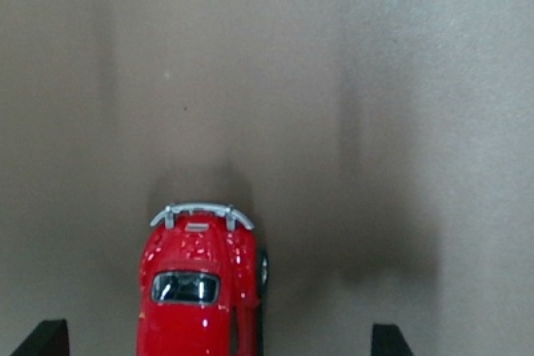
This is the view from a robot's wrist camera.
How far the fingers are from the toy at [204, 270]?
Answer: 22 mm.
